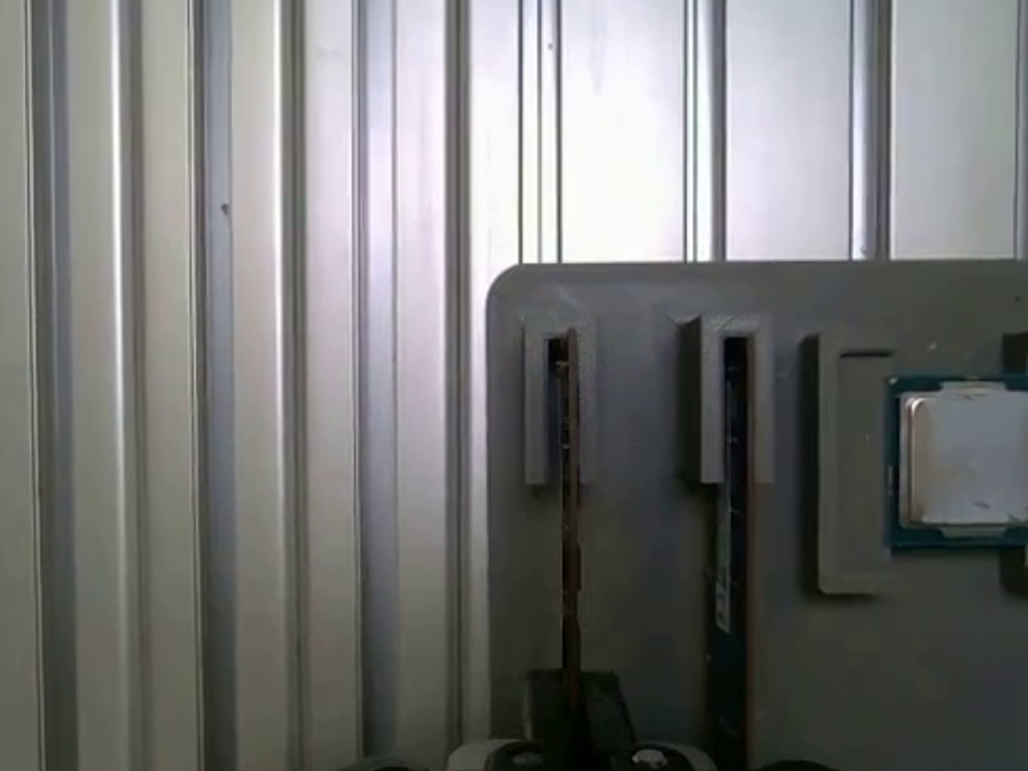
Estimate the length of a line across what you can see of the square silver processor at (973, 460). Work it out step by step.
True size ≈ 3.2 cm
Edges: (972, 532), (975, 382)
Size in pixels = sqrt((975 - 972)^2 + (532 - 382)^2) = 150 px
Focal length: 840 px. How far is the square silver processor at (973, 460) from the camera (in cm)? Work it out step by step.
Depth = focal length * true size / size in pixels = 840 * 3.2 / 150 = 17.9 cm
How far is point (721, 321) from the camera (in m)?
0.171
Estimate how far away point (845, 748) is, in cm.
19.2
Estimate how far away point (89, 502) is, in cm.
20.2
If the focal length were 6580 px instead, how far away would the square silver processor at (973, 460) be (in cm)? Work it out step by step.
Depth = focal length * true size / size in pixels = 6580 * 3.2 / 150 = 140.4 cm
